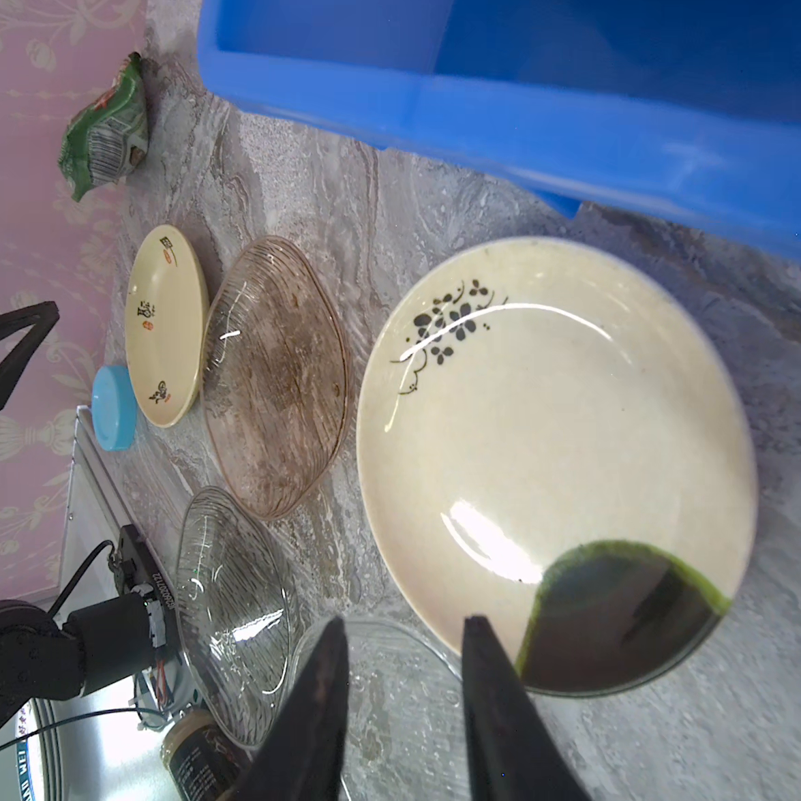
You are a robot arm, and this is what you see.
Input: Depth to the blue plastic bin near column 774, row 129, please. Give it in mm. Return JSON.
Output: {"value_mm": 53}
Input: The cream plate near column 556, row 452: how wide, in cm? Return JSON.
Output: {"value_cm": 14.9}
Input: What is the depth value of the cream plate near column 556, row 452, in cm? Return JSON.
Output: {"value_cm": 17.0}
